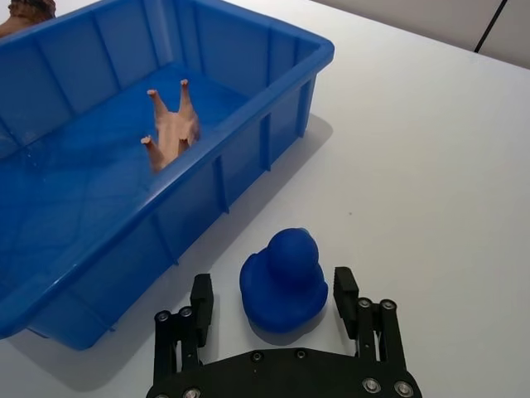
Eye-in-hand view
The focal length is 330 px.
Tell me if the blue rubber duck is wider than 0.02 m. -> yes
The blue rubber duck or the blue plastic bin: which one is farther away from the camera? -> the blue plastic bin
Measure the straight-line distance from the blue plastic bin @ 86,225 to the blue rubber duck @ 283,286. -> ~0.136 m
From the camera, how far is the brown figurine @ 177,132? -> ~0.219 m
